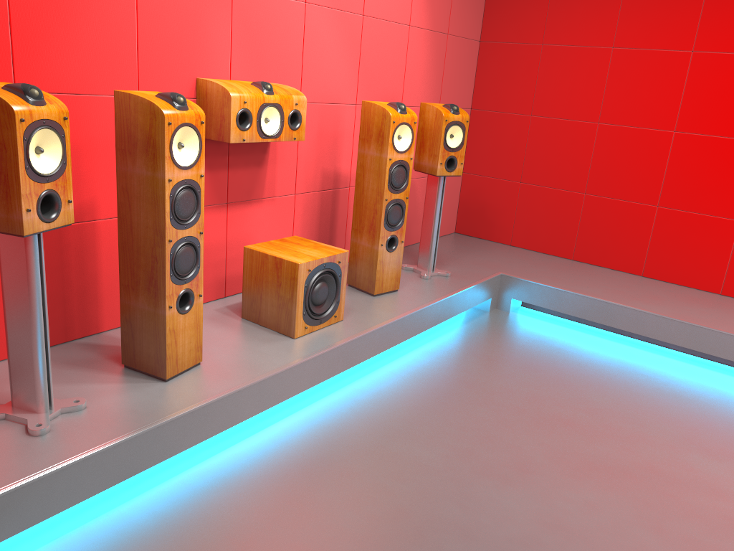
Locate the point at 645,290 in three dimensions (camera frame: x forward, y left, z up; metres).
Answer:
(4.14, -1.81, -0.10)

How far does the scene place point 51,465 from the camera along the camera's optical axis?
1.86m

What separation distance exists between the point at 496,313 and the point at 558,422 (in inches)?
55.4

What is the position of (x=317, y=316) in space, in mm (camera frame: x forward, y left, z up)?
(2995, 231, -191)

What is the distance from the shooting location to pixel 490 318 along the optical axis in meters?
4.10

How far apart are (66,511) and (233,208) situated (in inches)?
64.3

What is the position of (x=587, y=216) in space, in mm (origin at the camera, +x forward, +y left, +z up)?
(4617, -1601, 430)

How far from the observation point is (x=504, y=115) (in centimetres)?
484

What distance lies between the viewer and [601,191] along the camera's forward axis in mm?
4524

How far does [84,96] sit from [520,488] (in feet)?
7.32

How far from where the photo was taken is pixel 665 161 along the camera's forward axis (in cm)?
424

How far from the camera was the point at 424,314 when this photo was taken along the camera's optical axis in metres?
3.48

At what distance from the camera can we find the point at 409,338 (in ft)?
12.0

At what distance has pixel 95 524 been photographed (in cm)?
200

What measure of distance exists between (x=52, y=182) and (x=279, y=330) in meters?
1.29

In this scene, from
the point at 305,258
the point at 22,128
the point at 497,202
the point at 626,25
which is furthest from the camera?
the point at 497,202

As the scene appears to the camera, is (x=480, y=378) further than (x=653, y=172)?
No

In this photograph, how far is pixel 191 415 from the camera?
223 cm

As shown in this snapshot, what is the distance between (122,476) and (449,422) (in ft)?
4.50

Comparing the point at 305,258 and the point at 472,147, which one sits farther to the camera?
the point at 472,147

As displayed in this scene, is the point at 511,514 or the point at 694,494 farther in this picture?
the point at 694,494

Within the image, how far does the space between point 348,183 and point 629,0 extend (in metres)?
2.24

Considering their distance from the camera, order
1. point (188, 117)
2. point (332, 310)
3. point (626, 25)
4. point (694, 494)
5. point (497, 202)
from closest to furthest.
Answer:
point (188, 117)
point (694, 494)
point (332, 310)
point (626, 25)
point (497, 202)
